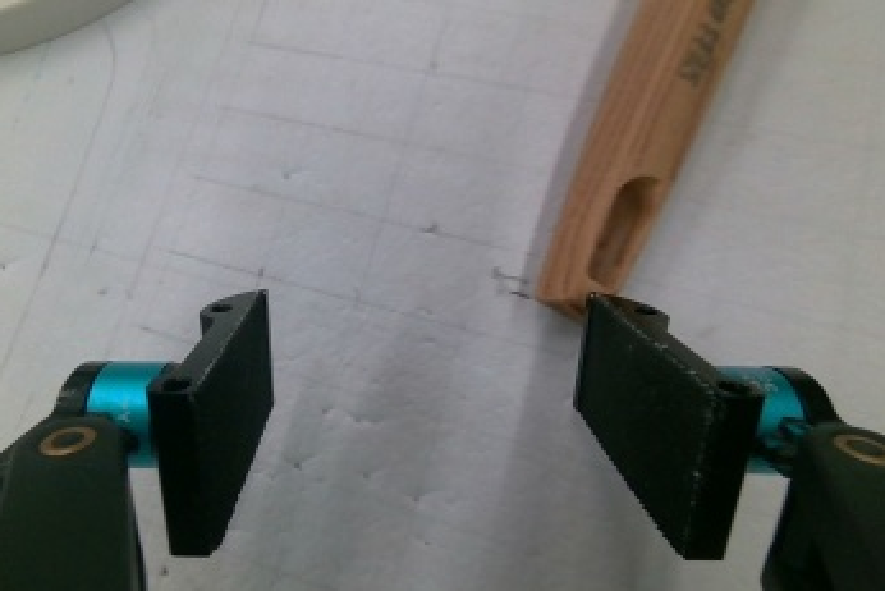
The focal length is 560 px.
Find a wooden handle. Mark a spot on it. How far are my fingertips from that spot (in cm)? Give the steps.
Where the fingertips would meet: at (421, 344), depth ≈ 11.4 cm
Wooden handle: at (684, 31), depth ≈ 10.4 cm
Ahead = object depth − fingertip depth = 10.4 − 11.4 = -1.0 cm
Right of the fingertips ≈ 4.9 cm
Down from the fingertips ≈ -6.0 cm
Distance = √(ahead² + right² + down²) = √((-1.0)² + 4.9² + (-6.0)²) = 7.8 cm
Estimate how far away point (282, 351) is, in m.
0.122
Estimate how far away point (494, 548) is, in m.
0.107
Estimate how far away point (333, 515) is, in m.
0.113
